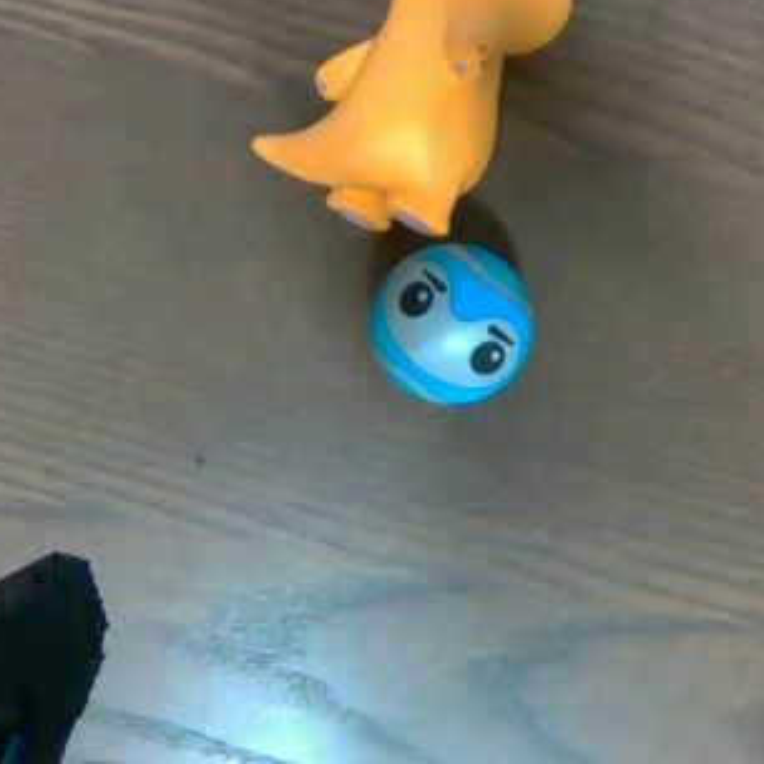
> In the real world, how wide is the blue face ball located at (453, 312)?
5.6 centimeters
> distance from camera to the orange dinosaur toy located at (398, 147)?
28.2 centimeters
> How far does the blue face ball located at (453, 312) lie from the point of view of this shot?
27.1 centimeters
